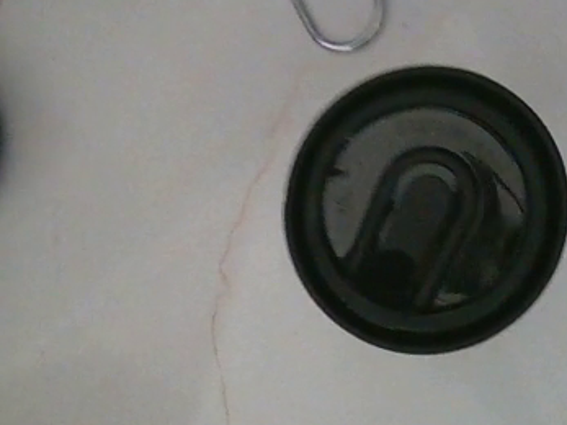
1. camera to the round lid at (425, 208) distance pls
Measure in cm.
approx. 18.2 centimetres
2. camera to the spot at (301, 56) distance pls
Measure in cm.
approx. 31.9 centimetres
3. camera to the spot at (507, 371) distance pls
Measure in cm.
approx. 29.1 centimetres
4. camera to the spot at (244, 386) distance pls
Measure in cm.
approx. 32.4 centimetres
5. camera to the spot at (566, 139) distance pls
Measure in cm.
approx. 28.7 centimetres
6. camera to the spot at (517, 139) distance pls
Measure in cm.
approx. 18.2 centimetres
